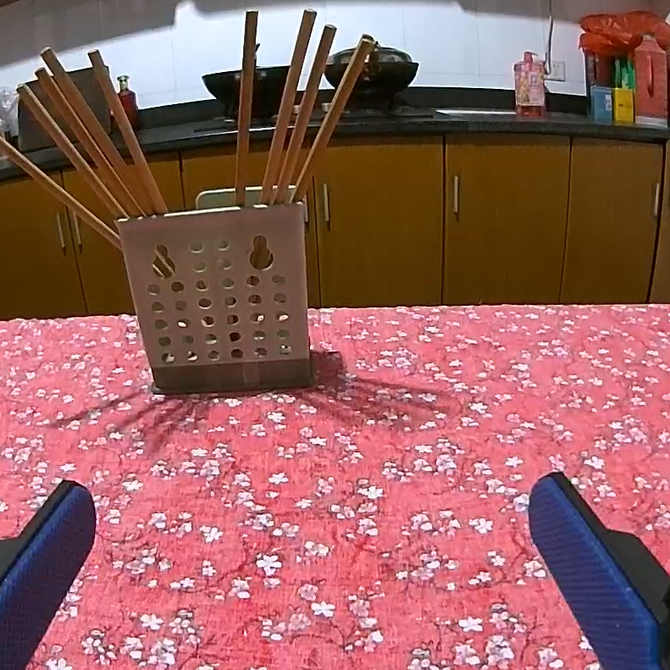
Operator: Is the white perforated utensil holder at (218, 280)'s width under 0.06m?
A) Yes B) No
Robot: B
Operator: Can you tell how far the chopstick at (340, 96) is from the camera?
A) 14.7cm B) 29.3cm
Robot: B
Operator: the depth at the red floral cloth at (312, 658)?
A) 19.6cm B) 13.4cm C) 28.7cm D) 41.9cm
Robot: A
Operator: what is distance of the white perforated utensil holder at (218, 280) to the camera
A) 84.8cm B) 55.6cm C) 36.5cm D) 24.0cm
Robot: C
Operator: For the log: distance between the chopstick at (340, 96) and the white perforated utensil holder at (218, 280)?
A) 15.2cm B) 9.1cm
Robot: A
